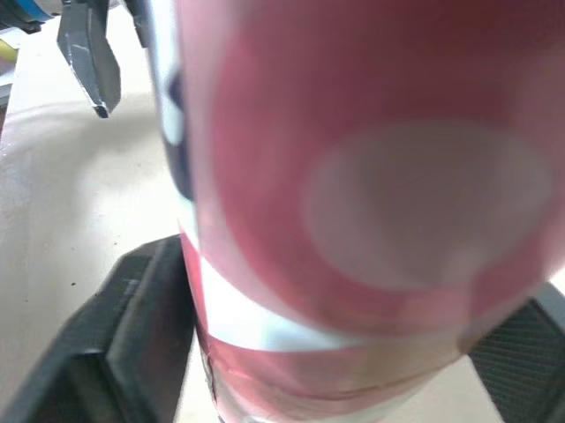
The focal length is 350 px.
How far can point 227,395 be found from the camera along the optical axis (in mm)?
71

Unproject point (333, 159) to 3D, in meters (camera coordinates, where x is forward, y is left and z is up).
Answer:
(0.065, -0.009, 0.010)

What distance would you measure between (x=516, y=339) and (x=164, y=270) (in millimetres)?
70

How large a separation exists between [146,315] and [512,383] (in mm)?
71

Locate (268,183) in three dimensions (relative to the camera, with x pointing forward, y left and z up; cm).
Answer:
(6.1, 0.3, 0.5)

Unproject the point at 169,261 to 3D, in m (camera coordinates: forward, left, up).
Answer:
(0.067, 0.022, -0.010)

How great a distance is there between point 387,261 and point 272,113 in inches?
1.28

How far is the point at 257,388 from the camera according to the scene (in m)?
0.064

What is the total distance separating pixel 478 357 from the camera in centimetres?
7.4

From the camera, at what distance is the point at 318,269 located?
0.202ft

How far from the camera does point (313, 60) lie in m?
0.037

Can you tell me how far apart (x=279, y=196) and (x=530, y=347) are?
0.055m

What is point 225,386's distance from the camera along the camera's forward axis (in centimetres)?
6.9

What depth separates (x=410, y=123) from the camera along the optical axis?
0.201 feet

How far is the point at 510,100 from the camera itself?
5.3 centimetres

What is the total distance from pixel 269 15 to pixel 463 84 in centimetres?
3.7

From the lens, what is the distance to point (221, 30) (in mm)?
51

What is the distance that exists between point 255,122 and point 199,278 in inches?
1.17
